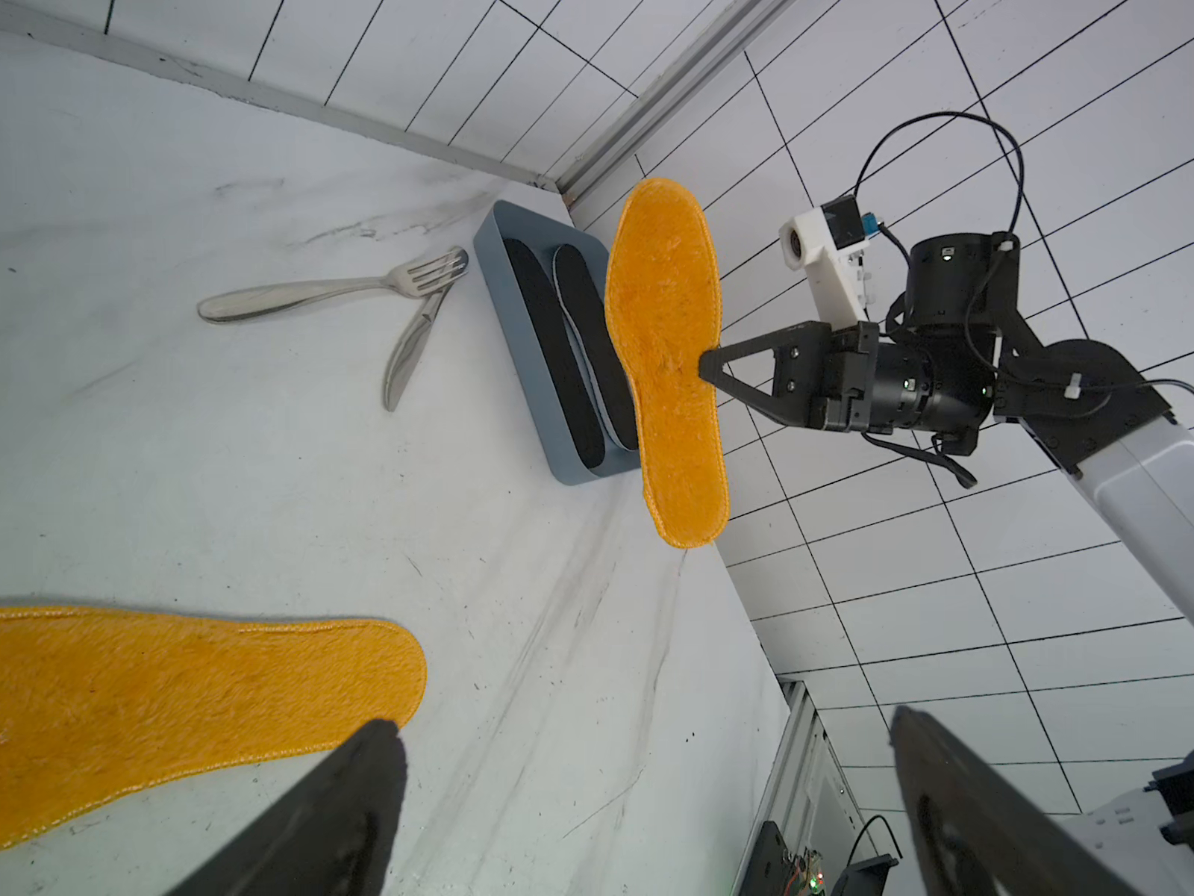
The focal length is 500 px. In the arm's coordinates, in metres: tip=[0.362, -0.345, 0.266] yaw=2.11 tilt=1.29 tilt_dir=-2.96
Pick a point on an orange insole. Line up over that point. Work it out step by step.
Orange insole: at (54, 707)
Going straight down, the gripper lands at: (206, 805)
Gap right in the image ≈ -0.064 m
Gap up in the image ≈ 0.027 m
Image right, in the arm's axes = (cos(yaw), sin(yaw)) = (cos(2.11), sin(2.11)) = (-0.513, 0.858)
Image up, in the arm's axes = (-sin(yaw), cos(yaw)) = (-0.858, -0.513)
Move = gap right * image right + gap up * image up = -0.064 * (-0.513, 0.858) + 0.027 * (-0.858, -0.513) = (0.010, -0.069) m
New position = tip + move = (0.362, -0.345) + (0.010, -0.069) = (0.372, -0.414) m
Length of the move = sqrt(0.010^2 + (-0.069)^2) = 0.070 m
Lined up to begin with (within 0.02 m)? 0.070 >= 0.02, so no
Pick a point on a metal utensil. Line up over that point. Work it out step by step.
Metal utensil: at (418, 278)
Going straight down, the gripper lands at: (206, 805)
Gap right in the image ≈ -0.005 m (measured parallel to the ground, though from here the point appears right of the landing spot)
Gap up in the image ≈ 0.341 m
Image right, in the arm's axes = (cos(yaw), sin(yaw)) = (cos(2.11), sin(2.11)) = (-0.513, 0.858)
Image up, in the arm's axes = (-sin(yaw), cos(yaw)) = (-0.858, -0.513)
Move = gap right * image right + gap up * image up = -0.005 * (-0.513, 0.858) + 0.341 * (-0.858, -0.513) = (-0.290, -0.179) m
New position = tip + move = (0.362, -0.345) + (-0.290, -0.179) = (0.072, -0.524) m
Length of the move = sqrt((-0.290)^2 + (-0.179)^2) = 0.341 m
Lined up to begin with (within 0.02 m)? 0.341 >= 0.02, so no
